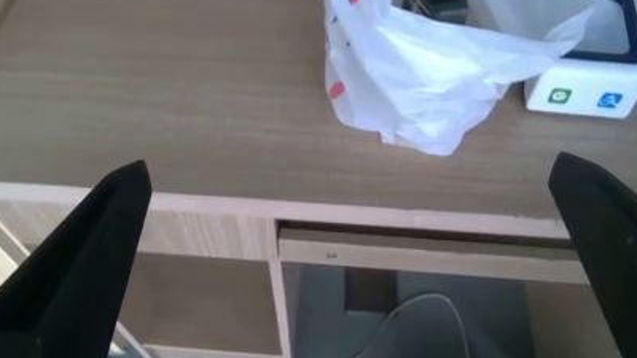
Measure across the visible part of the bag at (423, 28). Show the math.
Physical span ~ 20.1 cm
Endpoints: (325, 28), (583, 28)
Span in pixels = 583 - 325 = 258 px
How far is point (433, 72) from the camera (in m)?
0.352
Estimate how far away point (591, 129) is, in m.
0.483
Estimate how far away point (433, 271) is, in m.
0.560
